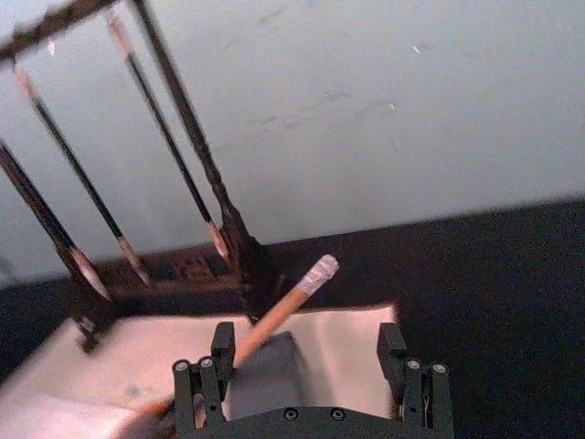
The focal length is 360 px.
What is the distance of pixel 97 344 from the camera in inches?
18.47

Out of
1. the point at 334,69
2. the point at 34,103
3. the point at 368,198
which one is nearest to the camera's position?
the point at 34,103

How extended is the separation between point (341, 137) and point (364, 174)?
5.6 cm

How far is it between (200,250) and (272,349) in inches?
5.45

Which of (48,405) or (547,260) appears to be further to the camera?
(48,405)

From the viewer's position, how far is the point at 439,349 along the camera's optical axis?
0.977 ft

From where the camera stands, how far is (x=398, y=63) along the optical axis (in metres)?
0.385

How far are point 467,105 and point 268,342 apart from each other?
1.059 ft

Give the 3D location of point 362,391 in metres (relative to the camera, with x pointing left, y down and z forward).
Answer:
(-0.058, 0.138, 0.286)

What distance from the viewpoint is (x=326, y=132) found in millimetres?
447

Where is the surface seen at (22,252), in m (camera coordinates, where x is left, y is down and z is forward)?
(0.572, 0.070, 0.761)

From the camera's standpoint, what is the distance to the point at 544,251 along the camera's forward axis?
0.348 metres

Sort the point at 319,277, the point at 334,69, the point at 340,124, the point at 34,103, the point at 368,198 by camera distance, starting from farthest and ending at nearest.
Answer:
1. the point at 368,198
2. the point at 340,124
3. the point at 334,69
4. the point at 34,103
5. the point at 319,277

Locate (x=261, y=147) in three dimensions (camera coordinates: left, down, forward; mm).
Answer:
(38, -96, 481)

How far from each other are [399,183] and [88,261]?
400mm

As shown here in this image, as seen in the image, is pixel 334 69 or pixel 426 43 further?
pixel 334 69

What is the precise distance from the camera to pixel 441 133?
1.352ft

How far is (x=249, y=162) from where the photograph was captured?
0.498 m

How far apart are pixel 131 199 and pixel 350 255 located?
375 millimetres

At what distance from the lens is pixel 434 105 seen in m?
0.398

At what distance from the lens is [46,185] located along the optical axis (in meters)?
0.630

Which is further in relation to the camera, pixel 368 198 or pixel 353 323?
pixel 368 198

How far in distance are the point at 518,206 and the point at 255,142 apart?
0.334 meters
